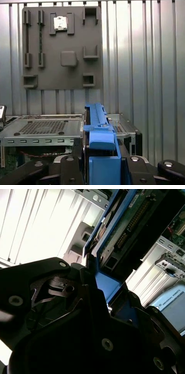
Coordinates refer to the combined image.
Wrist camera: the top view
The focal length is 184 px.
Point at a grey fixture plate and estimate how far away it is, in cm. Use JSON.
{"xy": [78, 40], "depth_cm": 48.3}
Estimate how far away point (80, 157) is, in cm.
11.4
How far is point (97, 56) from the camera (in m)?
0.45
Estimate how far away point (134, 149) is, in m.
0.33
